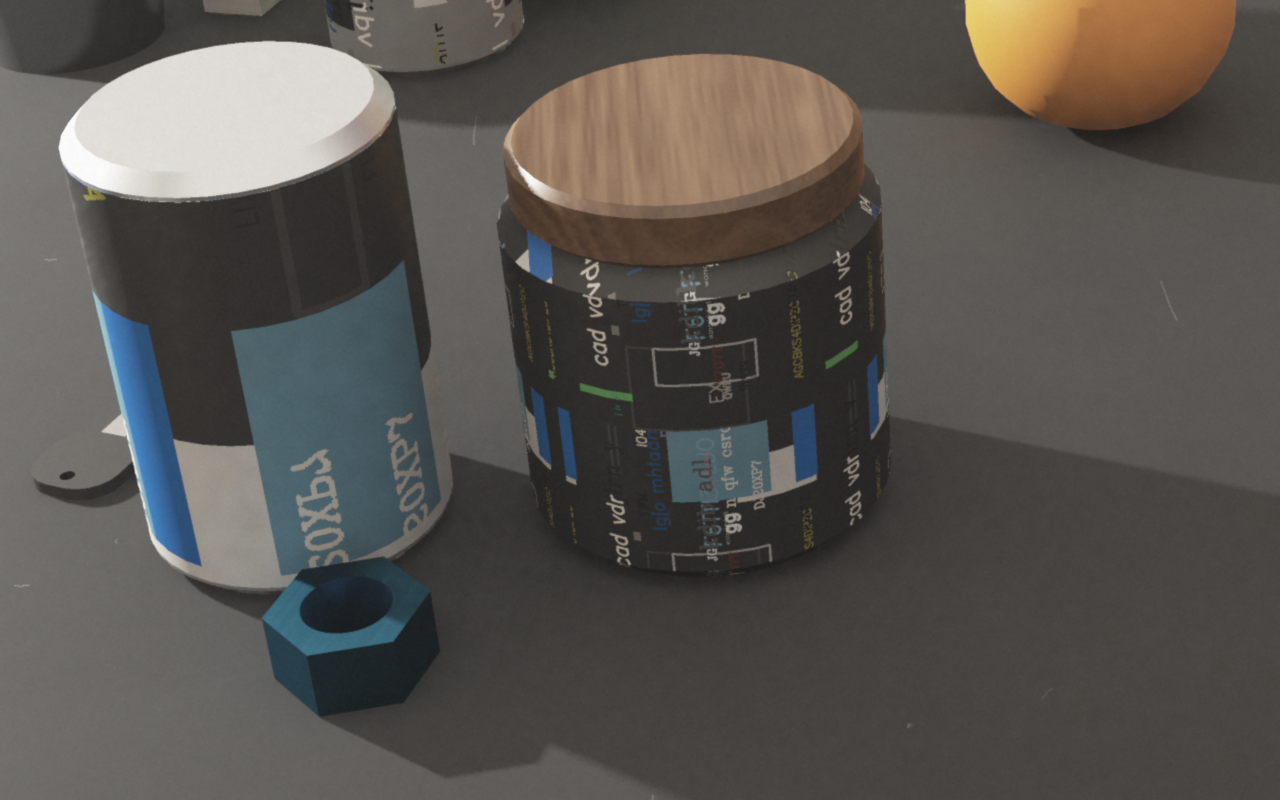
| sensor-to-key near (85, 464) distance | 0.61 m |
| farther object (the point at (1150, 122) | the point at (686, 205)) | the point at (1150, 122) |
| sensor-to-jar near (697, 312) distance | 0.51 m |
| the nut near (351, 636) depth estimate | 0.52 m |
| the can near (262, 309) depth from viewpoint | 0.52 m |
| the can near (262, 309) ↔ the point at (1109, 124) distance | 0.30 m |
| the point at (642, 293) camera range | 0.51 m |
